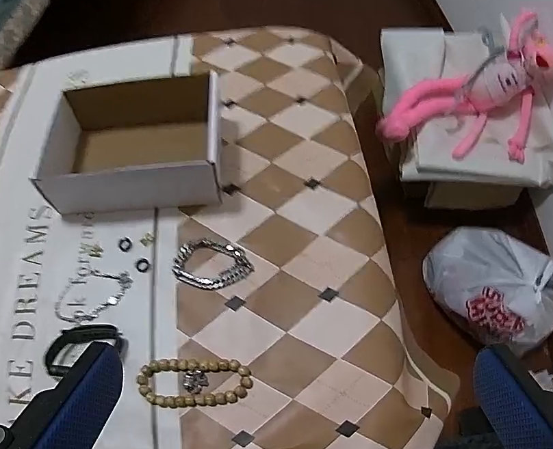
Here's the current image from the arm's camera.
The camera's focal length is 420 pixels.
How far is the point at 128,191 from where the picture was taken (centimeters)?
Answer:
38.1 cm.
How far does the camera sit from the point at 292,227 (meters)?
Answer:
0.406 m.
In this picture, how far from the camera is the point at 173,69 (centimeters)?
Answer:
51.5 cm.
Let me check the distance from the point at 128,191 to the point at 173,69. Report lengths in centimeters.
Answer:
21.7 cm.
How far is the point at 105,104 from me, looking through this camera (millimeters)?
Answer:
431 mm.
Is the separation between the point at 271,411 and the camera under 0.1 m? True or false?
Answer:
False.
